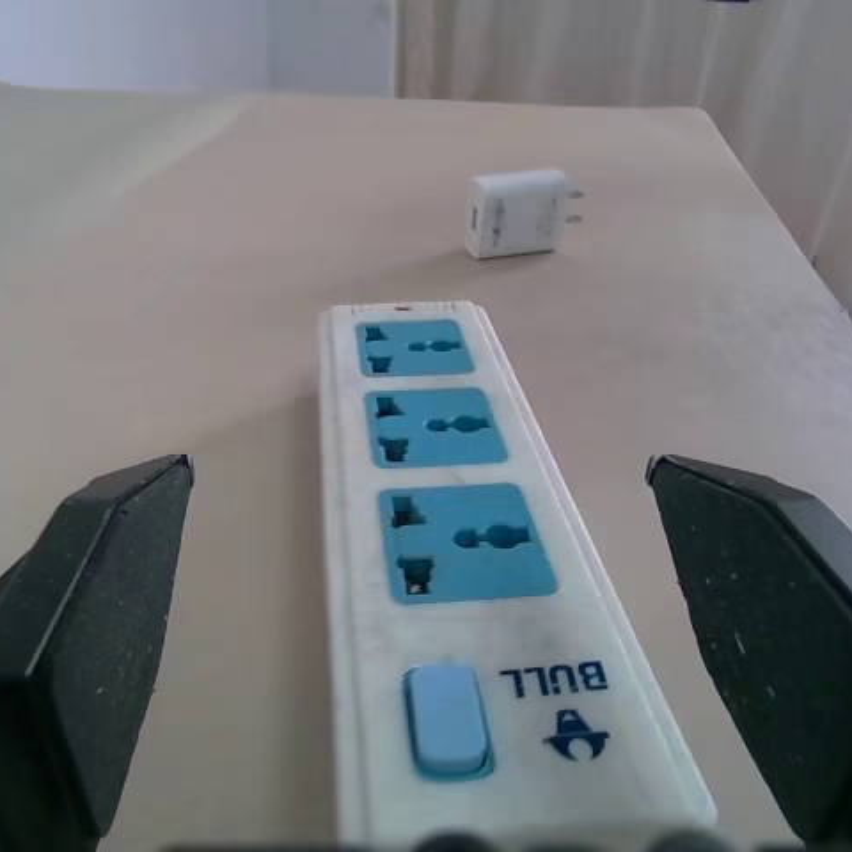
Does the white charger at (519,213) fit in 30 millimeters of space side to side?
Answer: Nope
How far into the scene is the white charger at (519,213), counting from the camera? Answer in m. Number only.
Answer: 0.334
